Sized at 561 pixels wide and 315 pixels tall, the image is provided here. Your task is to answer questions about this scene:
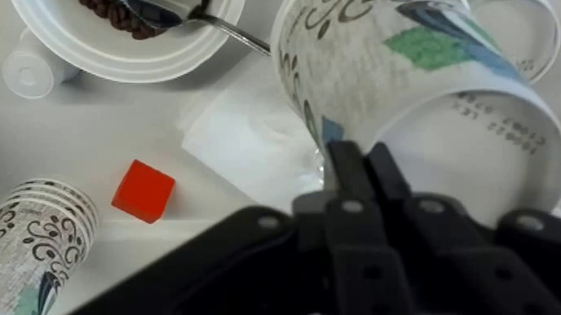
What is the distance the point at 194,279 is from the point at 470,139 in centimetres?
11.3

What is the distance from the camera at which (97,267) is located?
58.6 centimetres

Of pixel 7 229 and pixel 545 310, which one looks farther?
pixel 7 229

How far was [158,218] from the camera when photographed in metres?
0.498

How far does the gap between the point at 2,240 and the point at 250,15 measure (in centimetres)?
26.1

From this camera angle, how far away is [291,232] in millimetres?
120

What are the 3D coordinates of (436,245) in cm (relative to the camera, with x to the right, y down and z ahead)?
(2.9, 1.6, 11.4)

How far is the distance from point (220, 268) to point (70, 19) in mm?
340

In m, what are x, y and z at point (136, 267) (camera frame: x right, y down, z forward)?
(-0.140, 0.107, 0.583)

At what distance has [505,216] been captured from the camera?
128 mm

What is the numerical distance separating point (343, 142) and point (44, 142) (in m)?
0.401

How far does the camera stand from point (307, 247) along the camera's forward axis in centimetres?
12.4

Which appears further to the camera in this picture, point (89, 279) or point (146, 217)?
point (89, 279)

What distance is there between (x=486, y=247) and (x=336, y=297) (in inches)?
1.27

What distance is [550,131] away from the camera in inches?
7.04

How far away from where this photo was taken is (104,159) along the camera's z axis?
50.8 centimetres

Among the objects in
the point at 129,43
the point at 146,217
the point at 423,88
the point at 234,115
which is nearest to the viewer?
the point at 423,88

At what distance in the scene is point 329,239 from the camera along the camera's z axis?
0.377 ft

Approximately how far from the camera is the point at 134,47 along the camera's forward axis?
0.409 m

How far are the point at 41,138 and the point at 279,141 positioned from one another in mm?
202

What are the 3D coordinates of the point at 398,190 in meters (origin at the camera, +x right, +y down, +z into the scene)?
(0.027, 0.008, 0.140)

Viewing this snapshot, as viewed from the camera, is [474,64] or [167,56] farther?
[167,56]

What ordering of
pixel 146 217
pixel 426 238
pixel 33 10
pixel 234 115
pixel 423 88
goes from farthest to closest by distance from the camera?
pixel 146 217, pixel 234 115, pixel 33 10, pixel 423 88, pixel 426 238
